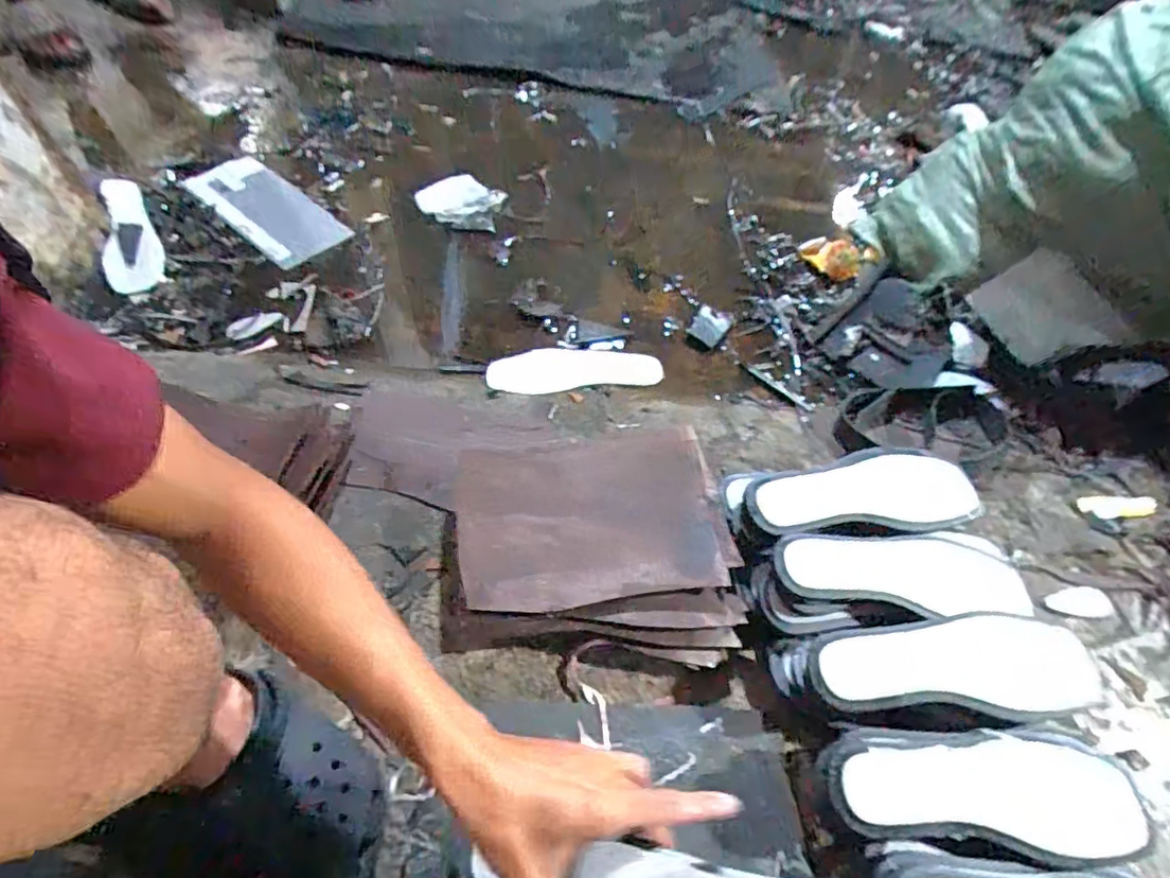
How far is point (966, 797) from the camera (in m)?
0.45
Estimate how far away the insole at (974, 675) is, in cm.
50.7
